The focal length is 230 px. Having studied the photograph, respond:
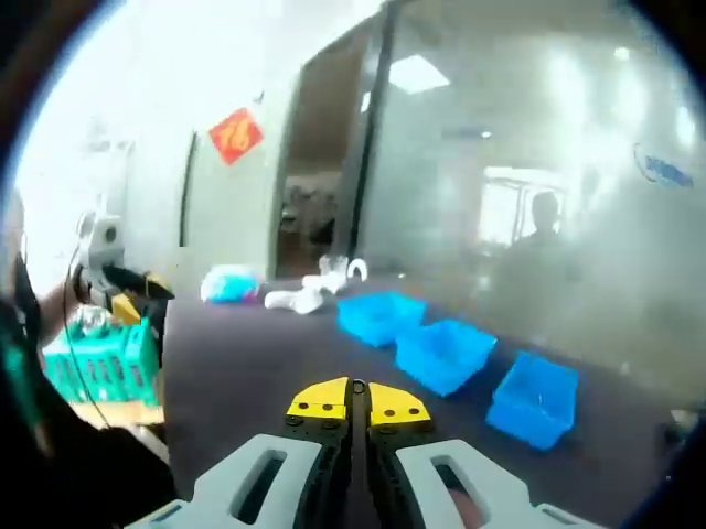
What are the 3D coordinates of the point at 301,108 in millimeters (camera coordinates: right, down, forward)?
(-459, -1190, 1350)

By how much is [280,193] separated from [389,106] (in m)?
1.091

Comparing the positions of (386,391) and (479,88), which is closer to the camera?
(386,391)

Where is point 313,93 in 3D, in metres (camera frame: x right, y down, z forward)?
(-0.352, -1.233, 1.234)

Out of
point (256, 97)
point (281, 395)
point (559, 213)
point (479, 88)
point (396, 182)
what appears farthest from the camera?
point (256, 97)

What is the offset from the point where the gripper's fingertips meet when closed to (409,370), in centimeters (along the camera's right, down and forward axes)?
(5.9, 10.0, 21.3)

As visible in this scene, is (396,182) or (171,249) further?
(171,249)

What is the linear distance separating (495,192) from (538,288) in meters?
0.276

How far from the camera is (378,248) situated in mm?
877

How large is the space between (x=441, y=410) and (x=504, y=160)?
60.4 centimetres

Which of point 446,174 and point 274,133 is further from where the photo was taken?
point 274,133

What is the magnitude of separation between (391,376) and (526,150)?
621mm

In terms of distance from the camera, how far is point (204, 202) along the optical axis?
50.26 inches

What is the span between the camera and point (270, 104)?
1.282 metres

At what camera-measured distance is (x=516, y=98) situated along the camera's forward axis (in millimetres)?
413

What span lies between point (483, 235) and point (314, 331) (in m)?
0.493

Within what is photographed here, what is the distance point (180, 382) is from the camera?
0.215m

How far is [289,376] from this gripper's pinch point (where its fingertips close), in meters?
0.227

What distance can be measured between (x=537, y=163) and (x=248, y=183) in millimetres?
1643

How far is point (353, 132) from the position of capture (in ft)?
2.809

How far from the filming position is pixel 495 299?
56.3 cm

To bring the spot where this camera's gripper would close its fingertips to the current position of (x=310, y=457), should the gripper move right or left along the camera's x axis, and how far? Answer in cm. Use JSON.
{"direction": "left", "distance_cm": 2.6}

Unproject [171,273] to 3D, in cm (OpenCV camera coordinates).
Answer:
(-138.5, 1.3, 125.3)

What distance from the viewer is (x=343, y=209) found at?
3.052 ft

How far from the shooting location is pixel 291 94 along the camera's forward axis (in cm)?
133.3

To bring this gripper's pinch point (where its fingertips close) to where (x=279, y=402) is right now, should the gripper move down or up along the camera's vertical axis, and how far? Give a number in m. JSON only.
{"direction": "down", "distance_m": 0.107}

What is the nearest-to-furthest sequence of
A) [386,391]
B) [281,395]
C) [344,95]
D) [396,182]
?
1. [386,391]
2. [281,395]
3. [396,182]
4. [344,95]
